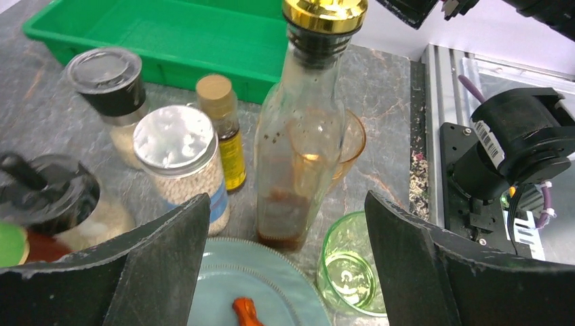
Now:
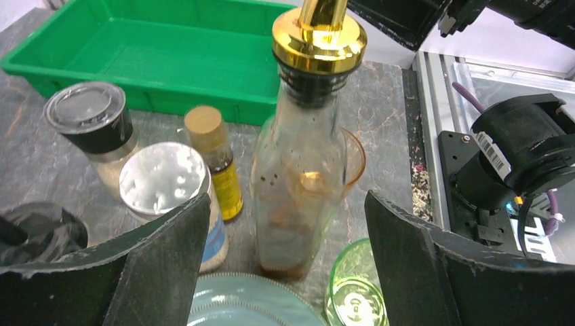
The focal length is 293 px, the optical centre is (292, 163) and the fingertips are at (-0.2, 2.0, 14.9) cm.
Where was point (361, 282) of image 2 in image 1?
[352, 257]
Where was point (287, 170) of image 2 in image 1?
[289, 129]
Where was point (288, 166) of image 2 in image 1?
[290, 125]
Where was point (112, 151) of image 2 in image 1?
[125, 115]
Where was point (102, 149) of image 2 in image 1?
[117, 112]
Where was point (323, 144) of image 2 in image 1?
[323, 106]
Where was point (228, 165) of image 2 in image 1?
[234, 134]
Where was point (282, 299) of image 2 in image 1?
[277, 266]
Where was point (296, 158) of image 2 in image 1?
[298, 118]
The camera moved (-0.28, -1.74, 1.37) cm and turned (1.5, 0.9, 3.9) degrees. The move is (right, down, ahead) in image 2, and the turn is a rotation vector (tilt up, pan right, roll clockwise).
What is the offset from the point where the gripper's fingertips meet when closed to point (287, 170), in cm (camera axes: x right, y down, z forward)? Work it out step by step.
Same point in image 1: (289, 129)
Lens distortion: small
Without the rotation = (289, 129) rotated by (-1.5, -0.9, -3.9) degrees = (282, 137)
Shift in y = 137 - 170 = -33 px
Pixels from centre = 137 - 163 = -26 px
Depth = (focal length * move down - pixels from centre * move ahead) / shift = (293 * (-1.74) - (-26) * 1.37) / (-33) = (-509.82 - (-35.62)) / (-33) = -474.2 / (-33) = 14.4 cm
Right of the camera = (x - centre x) * depth / focal length = (287 - 292) * 14.4 / 293 = -0.2 cm
Down from the camera = (y - centre y) * depth / focal length = (170 - 163) * 14.4 / 293 = 0.3 cm
From the fingertips = (right, down, depth) - fingertips = (-0.2, 0.3, 14.4) - (-0.2, 2.0, 14.9) = (0.0, -1.7, -0.5) cm
Between the fingers? maybe
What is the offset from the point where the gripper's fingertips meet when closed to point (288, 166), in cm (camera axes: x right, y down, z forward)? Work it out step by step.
Same point in image 1: (290, 125)
Lens distortion: small
Without the rotation = (290, 125) rotated by (-1.5, -0.9, -3.9) degrees = (283, 133)
Shift in y = 133 - 166 = -33 px
Pixels from centre = 133 - 163 = -30 px
Depth = (focal length * move down - pixels from centre * move ahead) / shift = (293 * (-1.74) - (-30) * 1.37) / (-33) = (-509.82 - (-41.1)) / (-33) = -468.72 / (-33) = 14.2 cm
Right of the camera = (x - centre x) * depth / focal length = (288 - 292) * 14.2 / 293 = -0.2 cm
Down from the camera = (y - centre y) * depth / focal length = (166 - 163) * 14.2 / 293 = 0.1 cm
From the fingertips = (right, down, depth) - fingertips = (-0.2, 0.1, 14.2) - (-0.2, 2.0, 14.9) = (0.0, -1.9, -0.7) cm
Between the fingers? maybe
